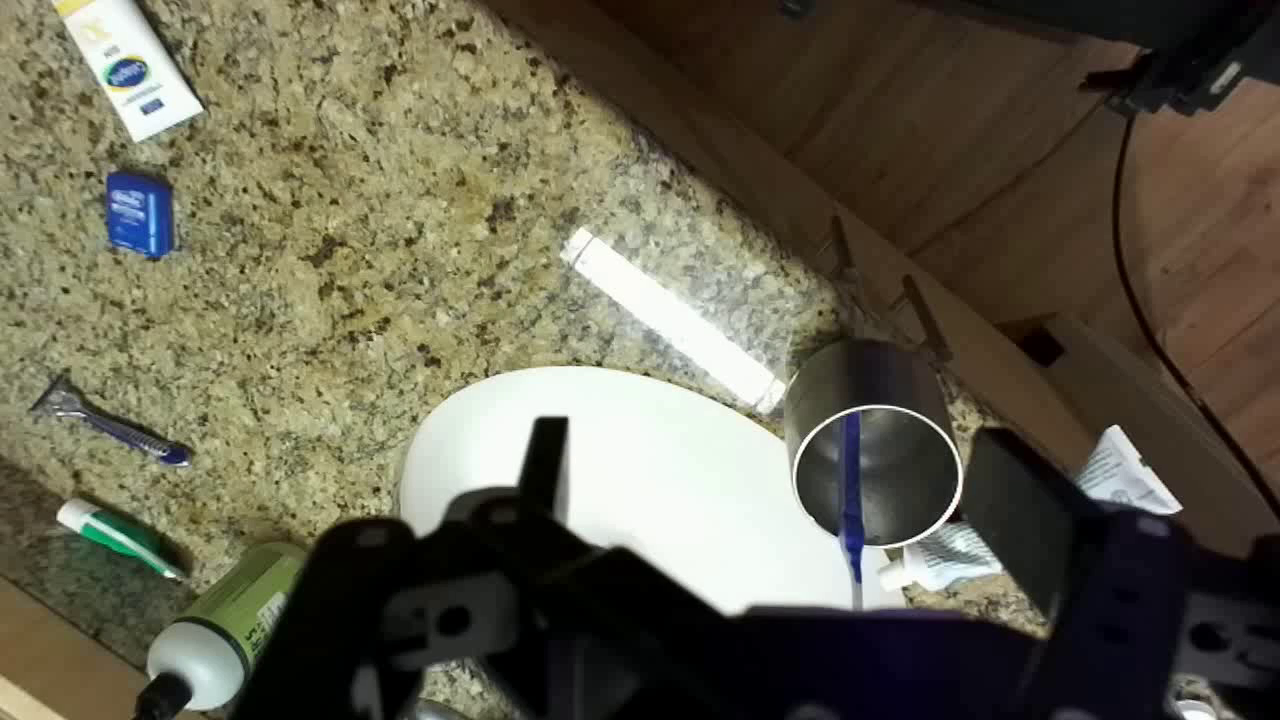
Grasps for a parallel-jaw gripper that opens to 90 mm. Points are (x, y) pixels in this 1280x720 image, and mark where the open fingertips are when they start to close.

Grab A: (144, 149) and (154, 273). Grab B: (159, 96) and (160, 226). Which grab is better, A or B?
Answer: A

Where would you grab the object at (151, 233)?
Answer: [[141, 147], [148, 271]]

